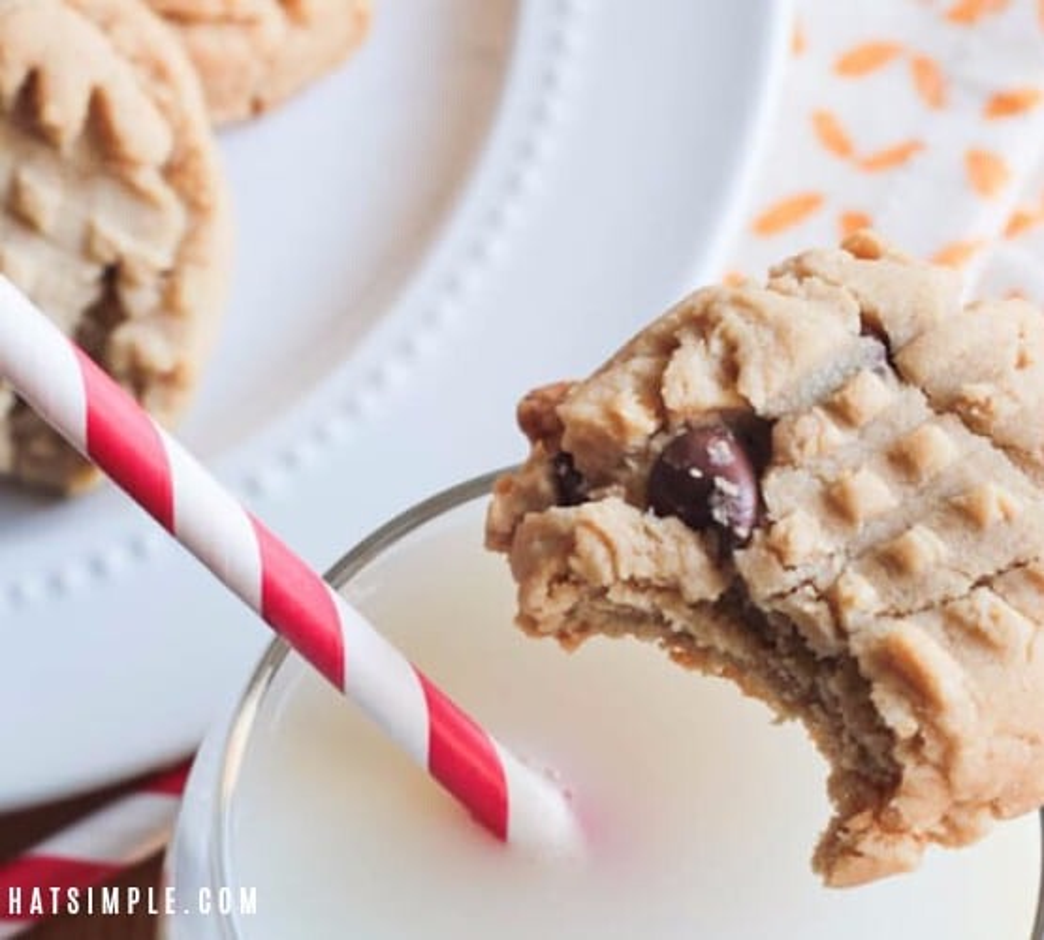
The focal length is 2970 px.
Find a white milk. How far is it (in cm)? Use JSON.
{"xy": [623, 764], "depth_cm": 25.3}
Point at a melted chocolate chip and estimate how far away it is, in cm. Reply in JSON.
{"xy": [708, 482], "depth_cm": 22.0}
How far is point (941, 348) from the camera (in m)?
0.23
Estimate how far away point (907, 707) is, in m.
0.22
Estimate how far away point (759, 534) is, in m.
0.22
